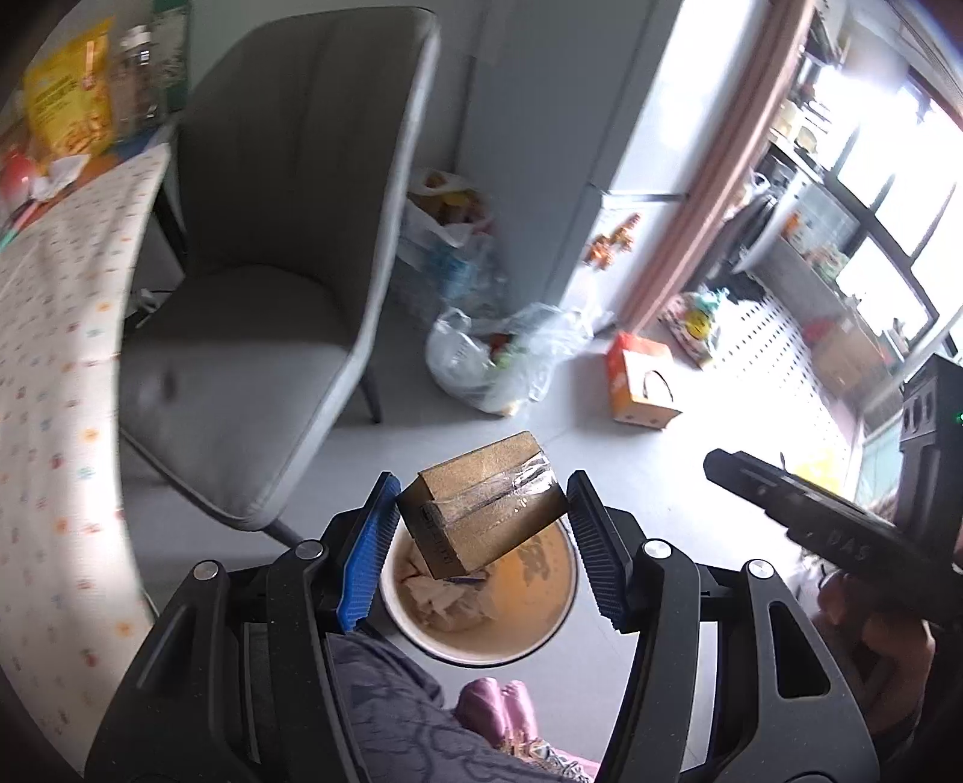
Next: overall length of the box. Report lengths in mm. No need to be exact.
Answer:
46
